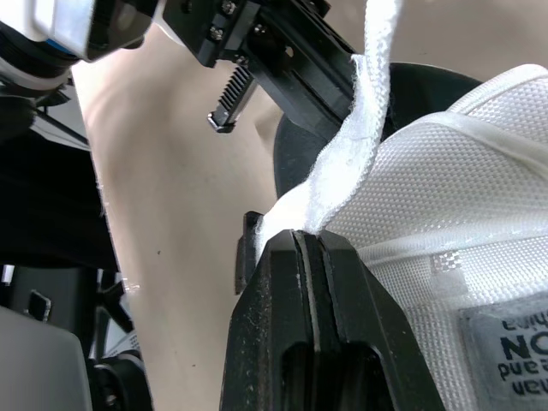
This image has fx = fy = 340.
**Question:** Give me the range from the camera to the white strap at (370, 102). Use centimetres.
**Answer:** 7.2

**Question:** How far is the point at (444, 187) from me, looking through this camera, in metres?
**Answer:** 0.095

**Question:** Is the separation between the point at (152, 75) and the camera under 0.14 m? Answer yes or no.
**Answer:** no

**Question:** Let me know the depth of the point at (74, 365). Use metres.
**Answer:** 0.241

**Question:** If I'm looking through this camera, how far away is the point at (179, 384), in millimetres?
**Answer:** 191

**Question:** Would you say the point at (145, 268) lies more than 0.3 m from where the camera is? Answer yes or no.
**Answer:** no

